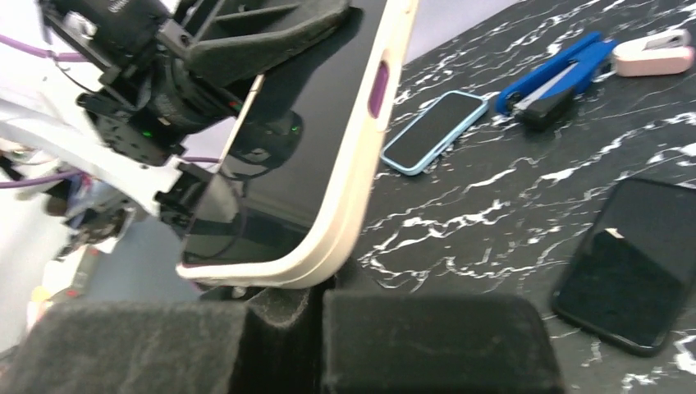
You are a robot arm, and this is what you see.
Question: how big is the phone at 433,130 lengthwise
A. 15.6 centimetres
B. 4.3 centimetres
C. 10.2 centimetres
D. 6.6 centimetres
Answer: A

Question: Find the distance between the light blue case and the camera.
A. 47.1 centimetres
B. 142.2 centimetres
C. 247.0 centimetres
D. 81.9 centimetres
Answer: A

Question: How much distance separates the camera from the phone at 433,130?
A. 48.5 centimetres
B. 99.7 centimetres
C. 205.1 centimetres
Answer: A

